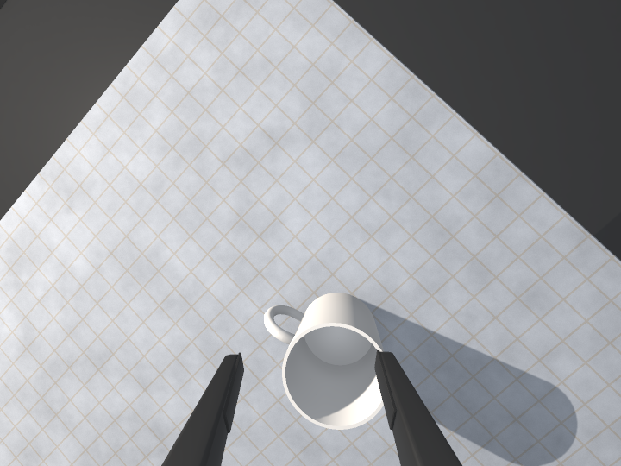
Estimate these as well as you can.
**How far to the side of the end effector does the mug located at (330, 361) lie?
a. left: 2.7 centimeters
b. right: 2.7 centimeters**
b.

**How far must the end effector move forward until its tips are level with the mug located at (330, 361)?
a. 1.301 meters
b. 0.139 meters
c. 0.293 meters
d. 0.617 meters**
b.

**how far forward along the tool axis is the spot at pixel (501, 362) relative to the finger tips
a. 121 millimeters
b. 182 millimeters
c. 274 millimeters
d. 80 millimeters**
a.

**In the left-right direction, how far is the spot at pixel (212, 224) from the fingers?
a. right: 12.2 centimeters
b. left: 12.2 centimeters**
b.

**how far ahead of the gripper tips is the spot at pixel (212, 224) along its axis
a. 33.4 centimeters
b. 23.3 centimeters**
b.

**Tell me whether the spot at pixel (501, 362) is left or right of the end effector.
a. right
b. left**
a.

